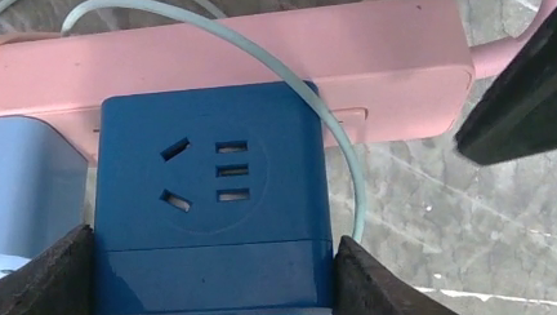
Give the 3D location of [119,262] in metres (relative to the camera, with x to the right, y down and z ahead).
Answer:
(-0.038, 0.025, 0.131)

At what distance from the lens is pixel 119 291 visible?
12.8cm

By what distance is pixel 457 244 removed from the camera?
0.833 ft

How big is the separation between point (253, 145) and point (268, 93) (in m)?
0.015

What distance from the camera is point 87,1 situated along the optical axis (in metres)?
0.211

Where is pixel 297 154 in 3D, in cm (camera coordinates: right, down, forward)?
(0.4, -0.1, 13.8)

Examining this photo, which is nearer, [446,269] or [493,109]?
[493,109]

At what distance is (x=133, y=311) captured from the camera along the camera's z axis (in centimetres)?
12.6

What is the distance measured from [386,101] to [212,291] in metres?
0.075

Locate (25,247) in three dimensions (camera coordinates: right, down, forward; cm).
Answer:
(-6.8, 2.4, 14.4)

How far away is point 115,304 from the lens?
5.01 inches

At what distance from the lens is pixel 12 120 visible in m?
0.156

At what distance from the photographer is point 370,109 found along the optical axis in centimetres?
16.6

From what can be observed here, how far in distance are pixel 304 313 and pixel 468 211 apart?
0.141 m

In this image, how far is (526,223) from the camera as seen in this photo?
24.8cm

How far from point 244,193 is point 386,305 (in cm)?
5.2

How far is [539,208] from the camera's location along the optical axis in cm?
24.4

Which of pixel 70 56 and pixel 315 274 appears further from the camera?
pixel 70 56

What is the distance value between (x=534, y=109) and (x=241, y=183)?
67 millimetres

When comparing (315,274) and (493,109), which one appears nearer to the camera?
(493,109)

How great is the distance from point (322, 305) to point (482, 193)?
142 millimetres

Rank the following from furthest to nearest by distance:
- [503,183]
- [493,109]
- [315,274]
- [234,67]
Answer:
[503,183] → [234,67] → [315,274] → [493,109]

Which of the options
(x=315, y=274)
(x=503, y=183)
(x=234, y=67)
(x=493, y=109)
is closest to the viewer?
(x=493, y=109)
